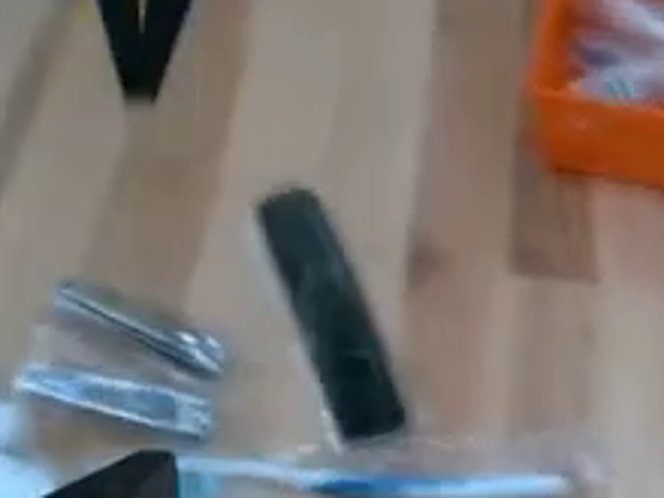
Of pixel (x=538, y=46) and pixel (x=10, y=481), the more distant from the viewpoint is pixel (x=538, y=46).
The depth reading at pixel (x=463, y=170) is 44.7 centimetres.
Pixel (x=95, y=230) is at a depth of 43.4 centimetres.
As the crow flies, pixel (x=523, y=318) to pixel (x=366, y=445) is 8.6 centimetres.
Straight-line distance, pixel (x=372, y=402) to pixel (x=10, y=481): 13.2 centimetres.
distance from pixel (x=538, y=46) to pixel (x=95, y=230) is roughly 20.3 centimetres
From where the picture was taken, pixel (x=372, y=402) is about 38.0 centimetres away.
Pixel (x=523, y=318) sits 40.1 centimetres from the camera.
